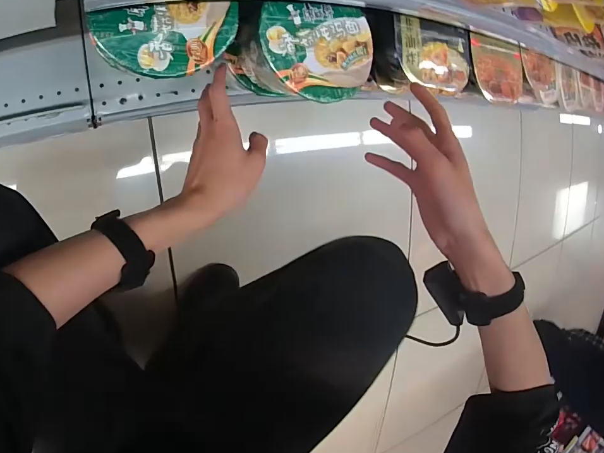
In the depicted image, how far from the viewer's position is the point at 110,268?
28.5cm

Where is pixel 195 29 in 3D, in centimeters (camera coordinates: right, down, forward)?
(-8.4, -17.5, 29.9)

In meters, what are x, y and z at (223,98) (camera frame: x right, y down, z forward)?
(-0.076, -0.132, 0.379)

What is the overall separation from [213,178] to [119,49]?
145 millimetres

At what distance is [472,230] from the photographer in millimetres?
313

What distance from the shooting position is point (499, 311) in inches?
13.25

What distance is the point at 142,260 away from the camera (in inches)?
12.16

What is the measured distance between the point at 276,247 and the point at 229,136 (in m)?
0.492

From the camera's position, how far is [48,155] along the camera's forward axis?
0.573 m

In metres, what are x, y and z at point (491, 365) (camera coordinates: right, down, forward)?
(0.209, 0.138, 0.357)

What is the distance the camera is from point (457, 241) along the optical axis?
12.93 inches

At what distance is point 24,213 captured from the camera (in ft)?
0.896

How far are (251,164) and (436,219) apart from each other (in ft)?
0.606

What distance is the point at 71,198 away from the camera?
65.6cm

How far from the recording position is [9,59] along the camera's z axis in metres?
0.363
